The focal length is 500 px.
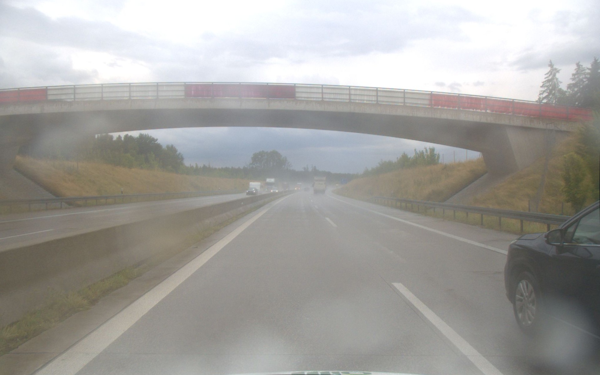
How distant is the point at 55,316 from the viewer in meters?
5.64

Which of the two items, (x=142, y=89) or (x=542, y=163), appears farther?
(x=142, y=89)

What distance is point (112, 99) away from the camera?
3633 cm

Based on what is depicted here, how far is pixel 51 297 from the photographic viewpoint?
6.03 metres

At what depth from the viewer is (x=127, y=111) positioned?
3633 cm

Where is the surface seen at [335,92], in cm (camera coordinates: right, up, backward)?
(224, 631, -3654)

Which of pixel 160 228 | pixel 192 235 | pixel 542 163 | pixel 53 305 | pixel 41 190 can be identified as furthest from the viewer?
pixel 41 190

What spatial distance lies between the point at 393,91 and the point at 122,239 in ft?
98.7

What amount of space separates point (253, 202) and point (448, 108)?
16028 mm

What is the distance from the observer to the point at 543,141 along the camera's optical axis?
36.7 metres

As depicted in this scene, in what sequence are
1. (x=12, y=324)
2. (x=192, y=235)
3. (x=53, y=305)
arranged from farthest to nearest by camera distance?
(x=192, y=235)
(x=53, y=305)
(x=12, y=324)

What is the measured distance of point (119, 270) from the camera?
762cm

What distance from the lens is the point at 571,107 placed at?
120 feet

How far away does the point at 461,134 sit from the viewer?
127 ft

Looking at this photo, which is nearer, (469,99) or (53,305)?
(53,305)

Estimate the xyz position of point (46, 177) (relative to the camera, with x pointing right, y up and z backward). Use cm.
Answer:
(-2275, 55, -4444)

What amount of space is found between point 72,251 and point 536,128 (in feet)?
118

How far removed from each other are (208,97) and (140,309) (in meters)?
31.6

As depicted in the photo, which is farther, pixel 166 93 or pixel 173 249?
pixel 166 93

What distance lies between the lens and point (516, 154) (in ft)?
121

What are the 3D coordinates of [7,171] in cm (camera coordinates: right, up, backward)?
(-2437, 104, -4137)

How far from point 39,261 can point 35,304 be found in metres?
0.73

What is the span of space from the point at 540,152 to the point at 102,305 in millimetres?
36246
